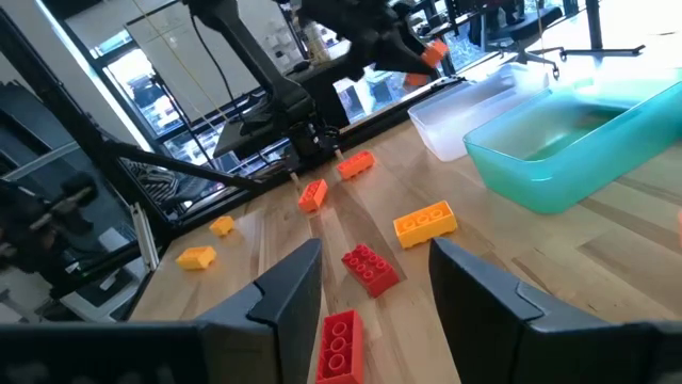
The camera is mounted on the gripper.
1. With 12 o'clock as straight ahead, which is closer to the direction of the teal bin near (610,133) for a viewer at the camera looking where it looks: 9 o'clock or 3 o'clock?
3 o'clock
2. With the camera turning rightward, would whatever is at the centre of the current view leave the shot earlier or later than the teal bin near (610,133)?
Earlier
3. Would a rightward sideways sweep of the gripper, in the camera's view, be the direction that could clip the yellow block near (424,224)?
Yes
